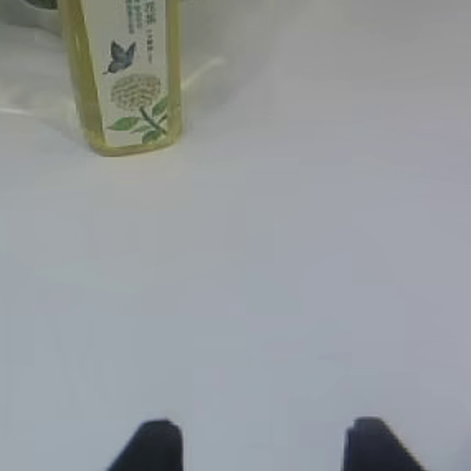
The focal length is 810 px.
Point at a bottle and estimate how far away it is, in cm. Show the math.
Pixel: (116, 40)
Endpoints: (64, 28), (178, 14)
Size in pixels = sqrt((178 - 64)^2 + (28 - 14)^2) = 115 px
Actual size: about 6.0 cm
Distance = focal length * actual size / size in pixels = 810 * 6.0 / 115 = 42.3 cm
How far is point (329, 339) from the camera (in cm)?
41.7
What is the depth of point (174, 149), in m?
0.499
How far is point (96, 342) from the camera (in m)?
0.411
